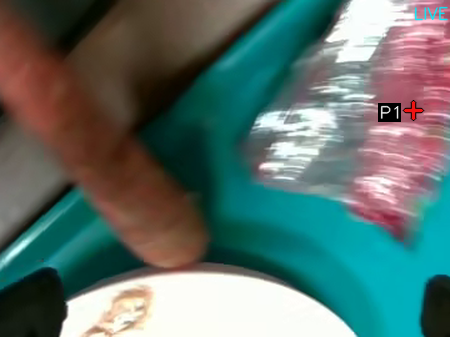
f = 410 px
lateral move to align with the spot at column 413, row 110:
2.3 inches to the right
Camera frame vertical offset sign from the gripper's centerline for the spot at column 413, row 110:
up
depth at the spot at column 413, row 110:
5.6 inches
